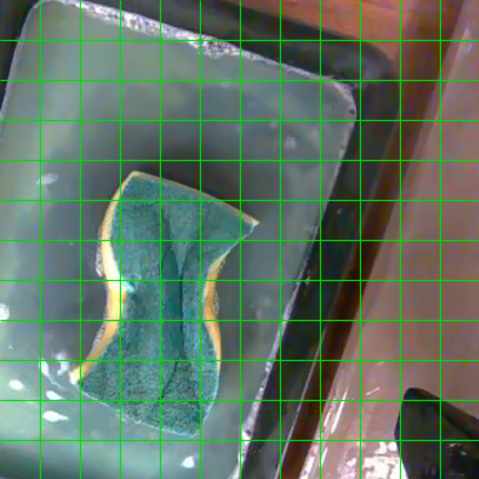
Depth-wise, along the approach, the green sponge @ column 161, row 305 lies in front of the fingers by 114 millimetres.
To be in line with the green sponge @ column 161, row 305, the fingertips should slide 6 millimetres left.
